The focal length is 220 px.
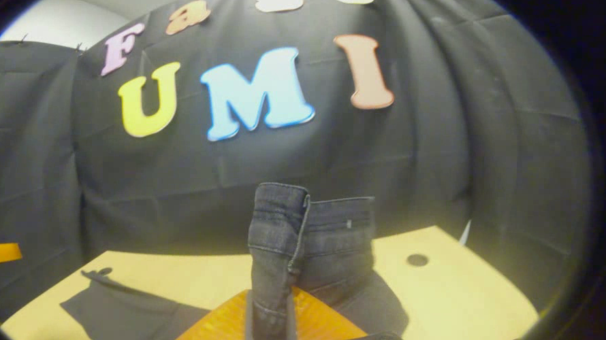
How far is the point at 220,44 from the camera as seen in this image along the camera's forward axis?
503 millimetres

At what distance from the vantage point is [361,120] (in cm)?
50.8

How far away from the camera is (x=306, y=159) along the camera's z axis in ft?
1.67

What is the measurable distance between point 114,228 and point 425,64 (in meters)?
1.15

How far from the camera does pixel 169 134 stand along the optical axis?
1.666 ft

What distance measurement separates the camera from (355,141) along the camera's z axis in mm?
510

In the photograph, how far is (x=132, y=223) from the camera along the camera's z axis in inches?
20.00

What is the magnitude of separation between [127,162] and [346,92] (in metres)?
0.66

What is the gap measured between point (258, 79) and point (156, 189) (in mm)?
438

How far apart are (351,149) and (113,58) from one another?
911 millimetres

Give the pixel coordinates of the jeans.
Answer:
(300, 245)

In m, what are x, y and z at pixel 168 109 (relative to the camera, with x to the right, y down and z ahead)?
(-0.363, -0.205, 0.503)

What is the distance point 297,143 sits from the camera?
0.51 metres

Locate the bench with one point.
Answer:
(464,299)

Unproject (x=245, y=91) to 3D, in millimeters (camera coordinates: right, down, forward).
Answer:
(-136, -227, 503)

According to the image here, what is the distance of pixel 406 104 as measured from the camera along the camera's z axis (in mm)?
511
